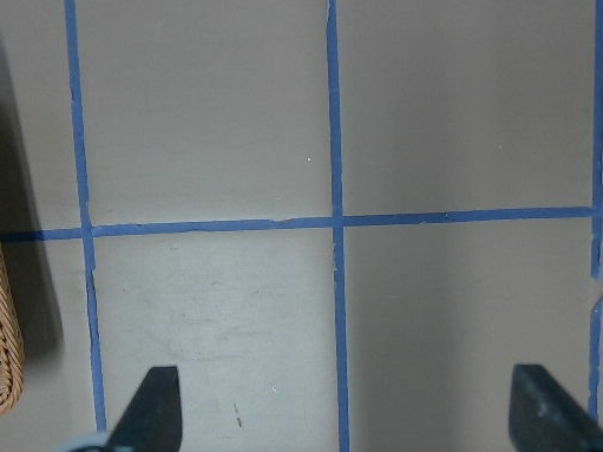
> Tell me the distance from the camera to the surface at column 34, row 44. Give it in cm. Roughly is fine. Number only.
51
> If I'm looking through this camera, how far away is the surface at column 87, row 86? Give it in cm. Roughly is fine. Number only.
51
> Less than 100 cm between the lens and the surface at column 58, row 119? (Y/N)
Y.
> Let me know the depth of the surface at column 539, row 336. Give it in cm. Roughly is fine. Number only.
51
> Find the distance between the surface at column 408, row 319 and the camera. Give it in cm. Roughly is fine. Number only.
52
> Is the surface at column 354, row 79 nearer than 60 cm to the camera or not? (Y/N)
Y.
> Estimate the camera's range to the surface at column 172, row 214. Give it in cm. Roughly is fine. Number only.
52
